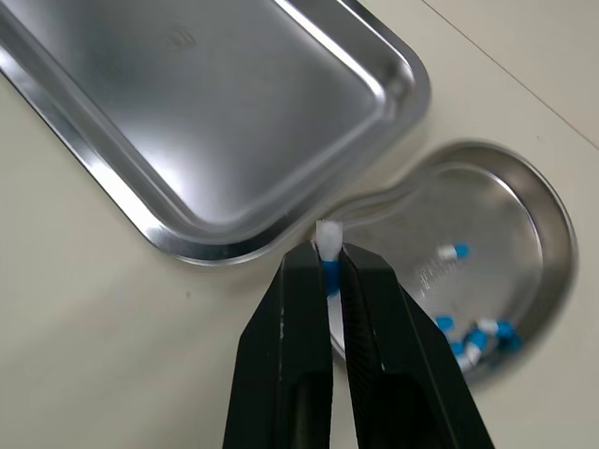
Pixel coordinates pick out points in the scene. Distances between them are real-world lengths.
Going straight from the spot at pixel (198, 145) to the spot at pixel (57, 320) covers 11.7 cm.
Looking through the camera, the spot at pixel (90, 195) is about 19.5 cm away.
Between the spot at pixel (117, 309) and the spot at pixel (312, 26), the lens is nearest to the spot at pixel (117, 309).
The segment joining the spot at pixel (312, 26) and the spot at pixel (315, 148) has a length of 10.9 cm.
The distance between the camera and the spot at pixel (315, 148) comes out to 23.0 cm.
The distance from the camera to the spot at pixel (198, 145) is 21.8 cm.
In this image, the depth of the spot at pixel (261, 65) is roughly 25.0 cm.
